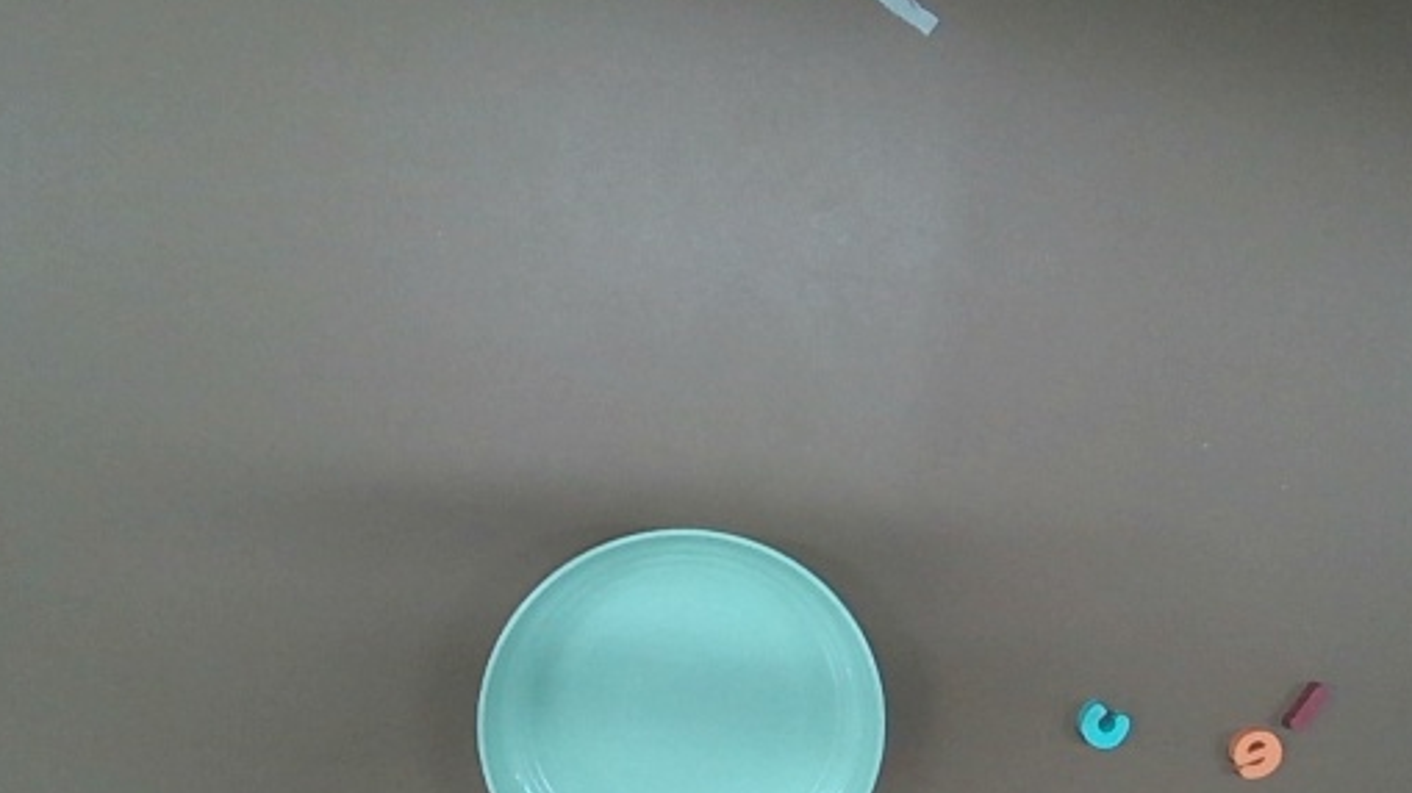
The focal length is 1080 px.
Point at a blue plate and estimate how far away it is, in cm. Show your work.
Location: (681, 691)
Edges: (478, 725), (883, 725)
Size in pixels = 883 - 478 = 405 px
Actual size ≈ 19.7 cm
Depth = focal length · actual size / size in pixels = 1080 · 19.7 / 405 = 52.5 cm
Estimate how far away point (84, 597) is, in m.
0.524
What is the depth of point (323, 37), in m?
0.497
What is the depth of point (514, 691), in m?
0.528
